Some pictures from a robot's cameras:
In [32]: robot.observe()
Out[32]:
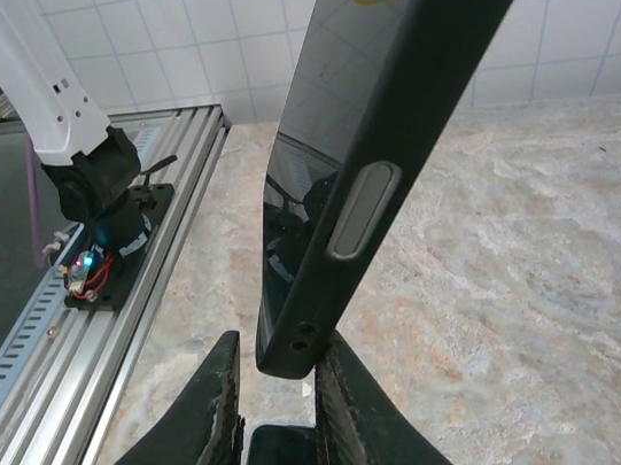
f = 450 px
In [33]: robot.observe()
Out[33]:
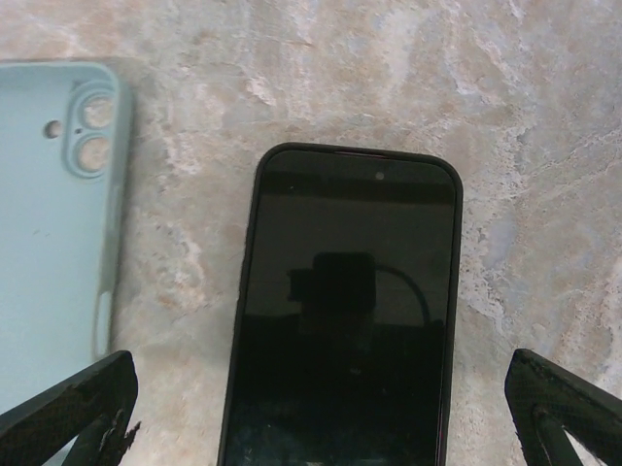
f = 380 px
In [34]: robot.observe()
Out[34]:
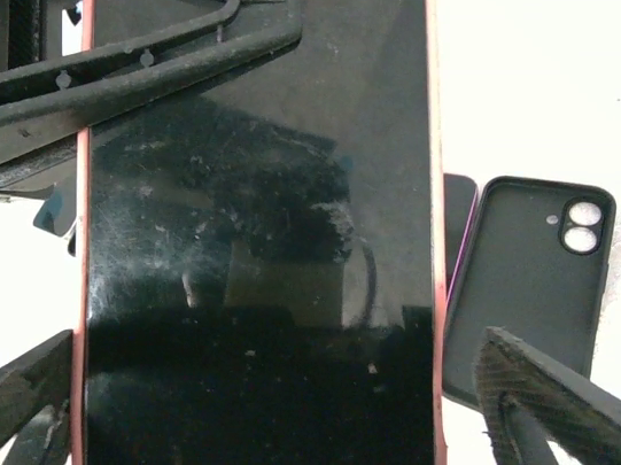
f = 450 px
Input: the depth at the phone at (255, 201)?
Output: Roughly 0.090 meters.
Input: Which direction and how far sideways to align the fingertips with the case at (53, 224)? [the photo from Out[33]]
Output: 0.104 meters to the left to line up with the case at (53, 224).
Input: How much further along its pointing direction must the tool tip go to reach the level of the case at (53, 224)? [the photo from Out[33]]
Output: 0.062 meters or so.
